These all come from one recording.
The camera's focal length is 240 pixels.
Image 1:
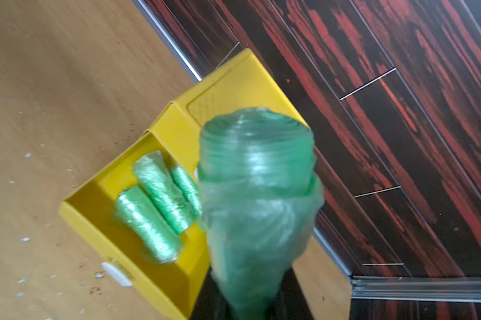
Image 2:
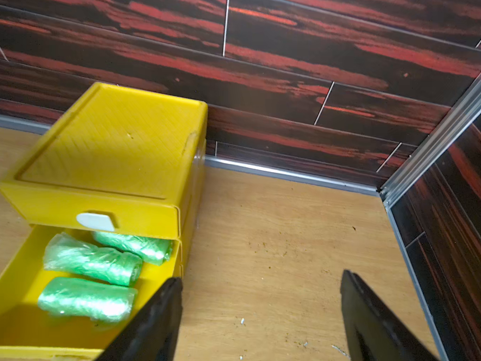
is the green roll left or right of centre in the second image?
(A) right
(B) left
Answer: (B)
